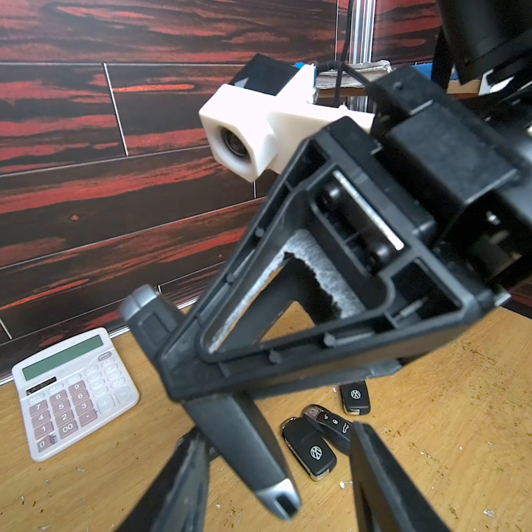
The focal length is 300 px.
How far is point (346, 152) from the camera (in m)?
0.089
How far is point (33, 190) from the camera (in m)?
0.407
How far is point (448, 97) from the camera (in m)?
0.081
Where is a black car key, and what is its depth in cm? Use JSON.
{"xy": [304, 440], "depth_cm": 32.5}
